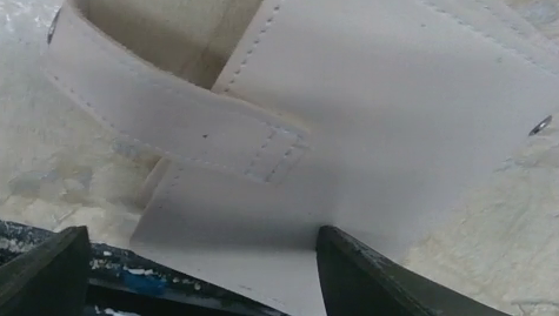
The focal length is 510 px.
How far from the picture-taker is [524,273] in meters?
0.18

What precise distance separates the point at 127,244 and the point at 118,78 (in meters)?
0.07

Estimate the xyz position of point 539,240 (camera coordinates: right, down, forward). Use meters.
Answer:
(0.081, 0.026, 0.174)

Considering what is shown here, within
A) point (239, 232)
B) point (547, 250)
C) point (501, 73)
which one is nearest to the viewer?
point (501, 73)

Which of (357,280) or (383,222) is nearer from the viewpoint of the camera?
(357,280)

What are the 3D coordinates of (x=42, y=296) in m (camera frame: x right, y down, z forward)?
(-0.048, 0.028, 0.099)

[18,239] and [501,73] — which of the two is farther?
[18,239]

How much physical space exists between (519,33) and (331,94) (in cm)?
5.0

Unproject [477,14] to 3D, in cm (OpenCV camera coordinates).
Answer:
(4.6, -3.4, 12.8)

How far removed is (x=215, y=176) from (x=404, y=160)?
52 millimetres

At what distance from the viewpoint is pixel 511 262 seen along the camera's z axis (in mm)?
178

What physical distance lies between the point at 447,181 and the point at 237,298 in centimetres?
8.5

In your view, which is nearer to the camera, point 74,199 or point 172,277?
point 74,199

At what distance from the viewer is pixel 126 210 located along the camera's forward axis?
161mm

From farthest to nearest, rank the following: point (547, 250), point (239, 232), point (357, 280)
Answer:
1. point (547, 250)
2. point (239, 232)
3. point (357, 280)

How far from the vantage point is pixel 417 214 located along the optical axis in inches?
6.14

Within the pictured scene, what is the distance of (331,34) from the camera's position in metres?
0.12

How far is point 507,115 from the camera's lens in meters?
0.14

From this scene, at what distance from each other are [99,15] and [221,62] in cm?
3.5

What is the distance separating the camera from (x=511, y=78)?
0.14 m

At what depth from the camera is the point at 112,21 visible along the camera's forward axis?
0.13 m

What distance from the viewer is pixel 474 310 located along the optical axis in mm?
90

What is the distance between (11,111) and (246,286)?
0.09 metres
